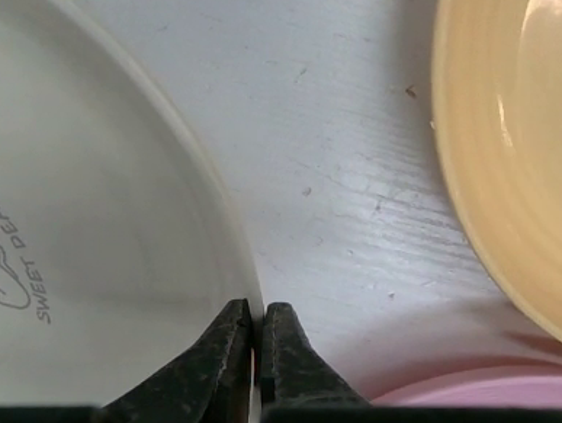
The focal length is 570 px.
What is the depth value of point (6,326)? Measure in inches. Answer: 7.8 inches
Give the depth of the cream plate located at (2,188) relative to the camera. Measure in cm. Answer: 18.0 centimetres
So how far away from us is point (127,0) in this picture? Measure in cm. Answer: 16.2 centimetres
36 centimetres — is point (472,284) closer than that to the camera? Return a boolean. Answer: True
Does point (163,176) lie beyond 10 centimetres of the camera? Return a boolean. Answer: True
